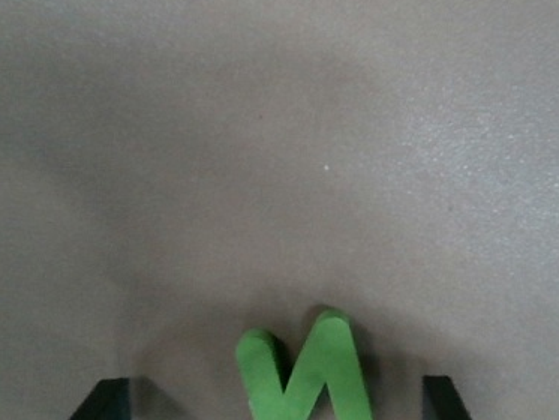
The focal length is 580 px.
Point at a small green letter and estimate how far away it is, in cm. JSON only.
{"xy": [328, 362], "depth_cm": 14.4}
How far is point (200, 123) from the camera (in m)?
0.145
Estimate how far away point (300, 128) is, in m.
0.146
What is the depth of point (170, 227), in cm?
14.7
